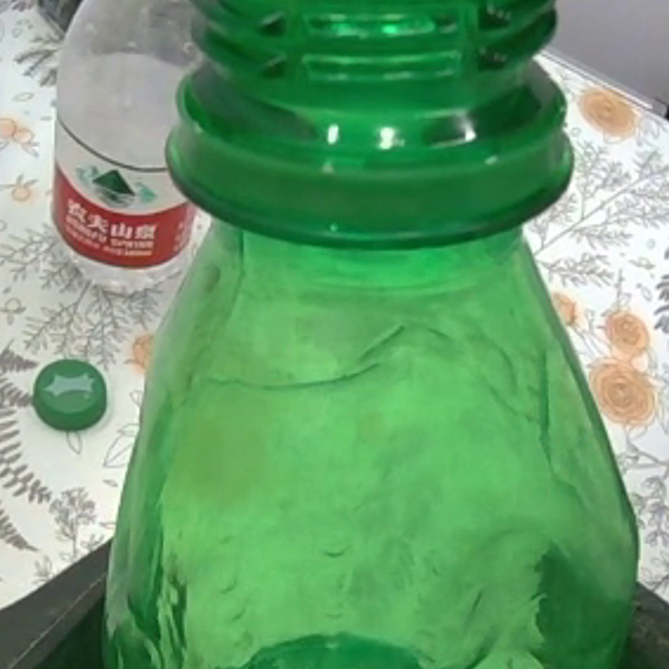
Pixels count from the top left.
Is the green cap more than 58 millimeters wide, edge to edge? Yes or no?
No.
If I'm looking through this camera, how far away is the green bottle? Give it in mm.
About 78 millimeters.
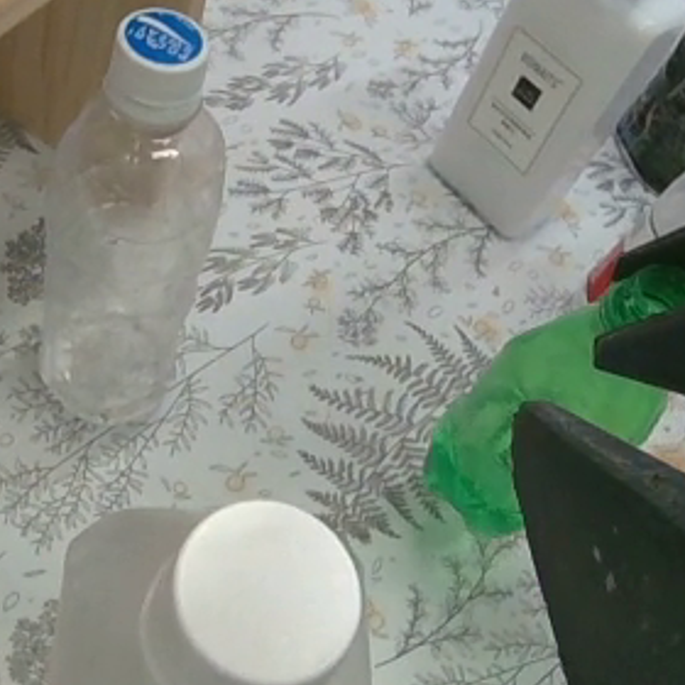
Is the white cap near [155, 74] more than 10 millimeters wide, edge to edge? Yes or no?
Yes.
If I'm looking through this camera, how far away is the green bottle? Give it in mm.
About 344 millimeters.
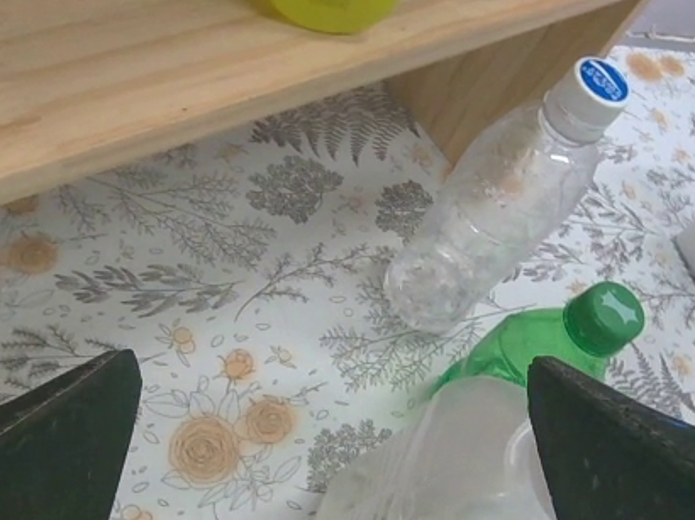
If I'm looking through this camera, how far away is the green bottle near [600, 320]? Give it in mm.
About 293 millimeters.
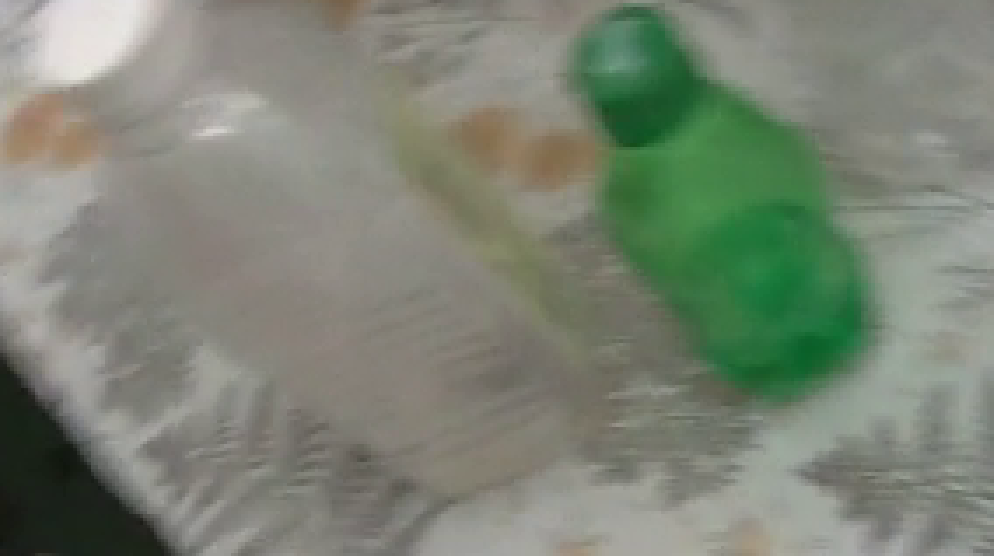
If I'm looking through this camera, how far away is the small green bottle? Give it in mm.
About 361 millimeters.
